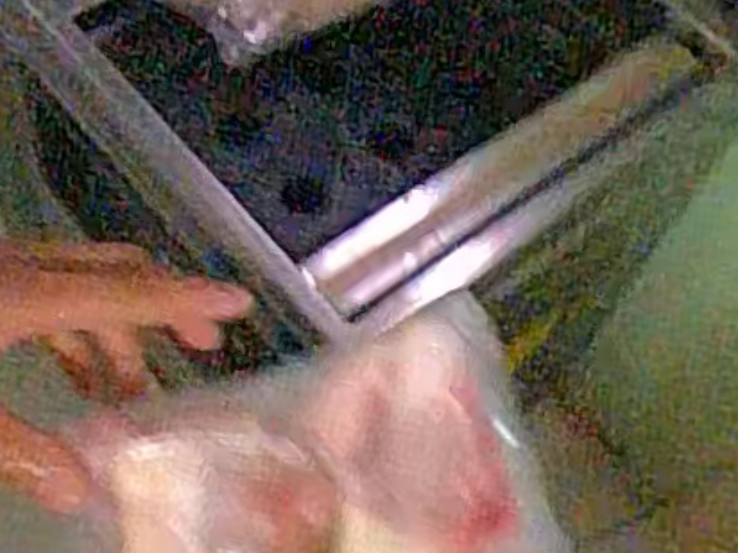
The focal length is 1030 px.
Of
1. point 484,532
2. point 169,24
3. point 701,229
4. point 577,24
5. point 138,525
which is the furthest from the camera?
point 701,229

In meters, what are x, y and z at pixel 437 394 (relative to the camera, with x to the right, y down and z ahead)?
(0.026, 0.046, 0.408)

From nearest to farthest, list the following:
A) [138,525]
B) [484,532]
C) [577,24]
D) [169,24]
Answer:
[138,525], [484,532], [169,24], [577,24]

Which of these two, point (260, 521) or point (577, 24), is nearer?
point (260, 521)

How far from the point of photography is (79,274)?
1.241ft

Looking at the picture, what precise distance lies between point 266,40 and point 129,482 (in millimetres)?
536

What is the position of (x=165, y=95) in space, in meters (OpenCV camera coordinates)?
(-0.168, -0.150, 0.842)

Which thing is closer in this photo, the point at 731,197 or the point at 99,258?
the point at 99,258

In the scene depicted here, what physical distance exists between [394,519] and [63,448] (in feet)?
0.418

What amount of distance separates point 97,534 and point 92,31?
0.555 metres

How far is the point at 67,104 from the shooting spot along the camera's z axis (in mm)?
883

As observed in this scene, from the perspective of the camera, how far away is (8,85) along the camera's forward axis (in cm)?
90.7

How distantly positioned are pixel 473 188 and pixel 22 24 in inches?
15.82

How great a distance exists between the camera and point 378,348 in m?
0.412

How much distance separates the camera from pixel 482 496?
0.419 meters

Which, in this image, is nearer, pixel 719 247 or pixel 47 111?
pixel 47 111

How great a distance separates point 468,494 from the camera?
1.353 feet

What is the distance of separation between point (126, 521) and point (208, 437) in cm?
4.3

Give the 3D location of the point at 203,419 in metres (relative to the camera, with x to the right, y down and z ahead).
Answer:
(-0.064, 0.055, 0.393)

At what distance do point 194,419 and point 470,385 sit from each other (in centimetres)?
11.1

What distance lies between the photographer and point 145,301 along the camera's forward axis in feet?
1.249

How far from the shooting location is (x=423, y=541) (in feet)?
1.320

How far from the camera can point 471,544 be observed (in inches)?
16.53
